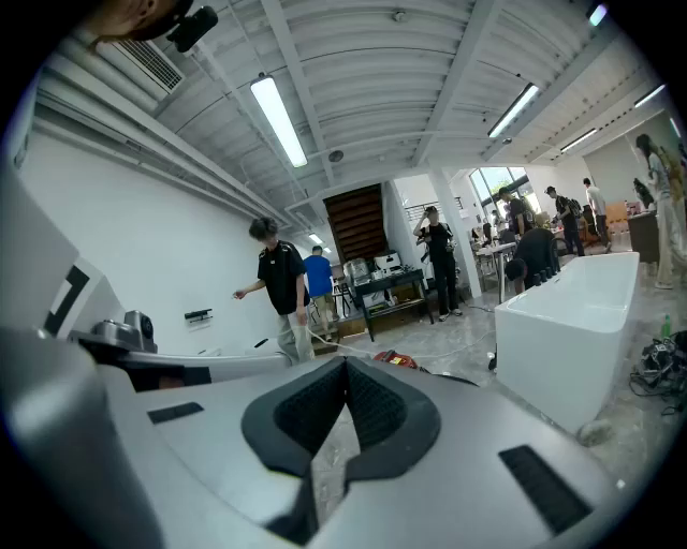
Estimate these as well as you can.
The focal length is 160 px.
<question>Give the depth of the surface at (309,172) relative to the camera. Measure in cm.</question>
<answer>238.2 centimetres.</answer>
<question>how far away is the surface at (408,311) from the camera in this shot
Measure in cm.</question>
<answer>267.7 centimetres.</answer>
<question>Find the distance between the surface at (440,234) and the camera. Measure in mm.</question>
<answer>2054 millimetres.</answer>
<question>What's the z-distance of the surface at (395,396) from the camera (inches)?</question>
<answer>2.9 inches.</answer>
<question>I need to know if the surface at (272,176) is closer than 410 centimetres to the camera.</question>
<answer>Yes.</answer>
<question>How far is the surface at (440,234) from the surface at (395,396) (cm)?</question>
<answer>246.0 centimetres.</answer>
